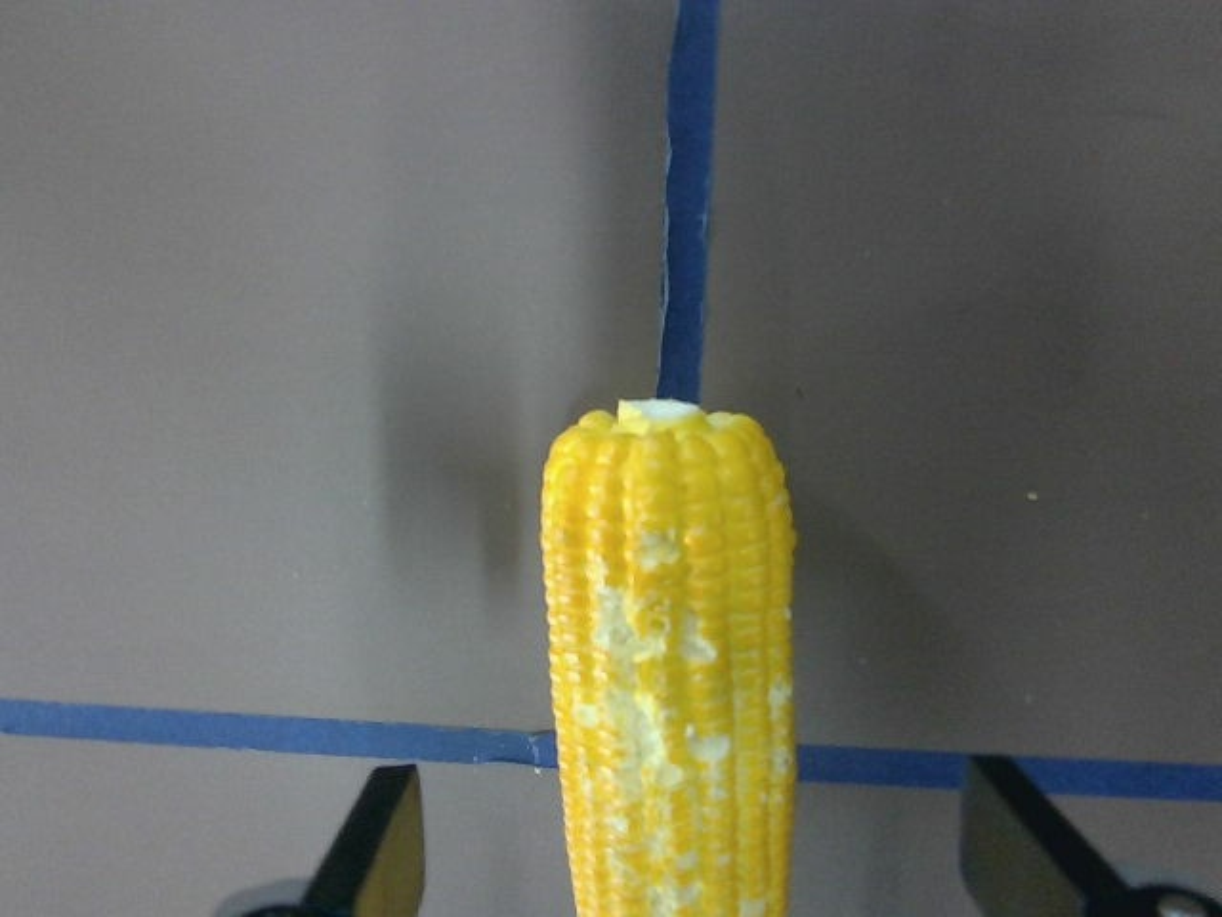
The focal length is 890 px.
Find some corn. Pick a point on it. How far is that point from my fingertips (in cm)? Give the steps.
Where the fingertips would meet: pixel (684, 779), depth ~ 16.0 cm
Corn: pixel (667, 650), depth ~ 16.2 cm
Ahead = object depth - fingertip depth = 16.2 - 16.0 = 0.2 cm
Right of the fingertips ~ -0.3 cm
Down from the fingertips ~ -2.3 cm
Distance = sqrt(ahead**2 + right**2 + down**2) = sqrt(0.2**2 + (-0.3)**2 + (-2.3)**2) = 2.3 cm
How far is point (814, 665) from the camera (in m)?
0.215
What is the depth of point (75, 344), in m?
0.209
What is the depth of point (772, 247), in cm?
19.6
